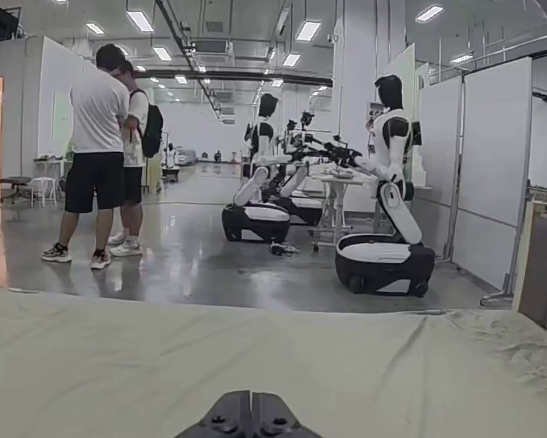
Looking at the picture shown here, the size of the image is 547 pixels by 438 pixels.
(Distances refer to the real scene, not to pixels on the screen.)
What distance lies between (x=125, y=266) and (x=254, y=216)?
4.953ft

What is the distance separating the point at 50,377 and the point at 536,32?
10.452m

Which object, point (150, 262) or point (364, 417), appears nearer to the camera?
point (364, 417)

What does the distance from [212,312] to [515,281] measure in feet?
8.272

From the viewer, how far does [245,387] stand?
743 millimetres

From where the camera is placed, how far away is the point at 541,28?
280.68 inches

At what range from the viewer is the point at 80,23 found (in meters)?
7.454

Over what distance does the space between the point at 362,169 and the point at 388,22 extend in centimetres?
470.4

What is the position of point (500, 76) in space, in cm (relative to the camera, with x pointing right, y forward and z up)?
(180.9, 268.6, 113.2)

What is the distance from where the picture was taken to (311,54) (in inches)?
323.01

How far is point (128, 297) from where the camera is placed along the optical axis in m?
2.442

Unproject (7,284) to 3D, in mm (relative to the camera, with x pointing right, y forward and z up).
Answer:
(-1937, 2422, -467)

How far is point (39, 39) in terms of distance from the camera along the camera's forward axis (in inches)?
239.81

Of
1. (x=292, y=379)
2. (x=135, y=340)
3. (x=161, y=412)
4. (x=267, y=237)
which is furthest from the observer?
(x=267, y=237)

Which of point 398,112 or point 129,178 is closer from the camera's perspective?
point 398,112

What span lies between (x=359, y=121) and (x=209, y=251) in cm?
369.3

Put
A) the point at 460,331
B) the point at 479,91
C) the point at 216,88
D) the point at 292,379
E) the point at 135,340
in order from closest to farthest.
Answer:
the point at 292,379, the point at 135,340, the point at 460,331, the point at 479,91, the point at 216,88

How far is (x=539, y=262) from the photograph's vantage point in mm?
1118

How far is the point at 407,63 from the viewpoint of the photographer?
367.8 cm

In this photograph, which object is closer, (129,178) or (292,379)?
(292,379)

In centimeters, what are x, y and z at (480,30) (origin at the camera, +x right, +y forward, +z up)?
(496.2, 795.7, 448.5)

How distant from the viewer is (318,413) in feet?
2.208

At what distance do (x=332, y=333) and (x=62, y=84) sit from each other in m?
8.010
